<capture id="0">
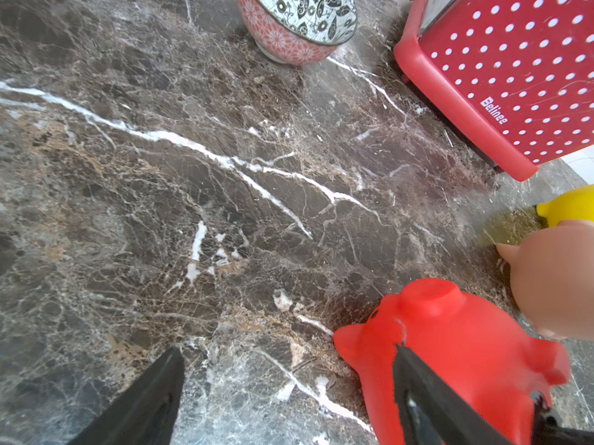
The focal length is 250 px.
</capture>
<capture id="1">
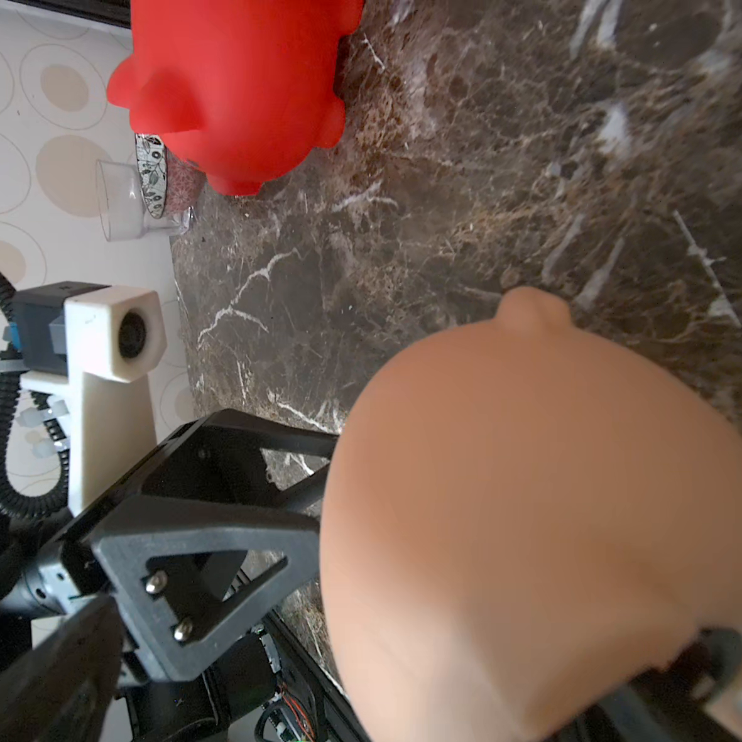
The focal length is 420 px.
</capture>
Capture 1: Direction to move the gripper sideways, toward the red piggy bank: left.
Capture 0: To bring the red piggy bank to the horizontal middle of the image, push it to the left.
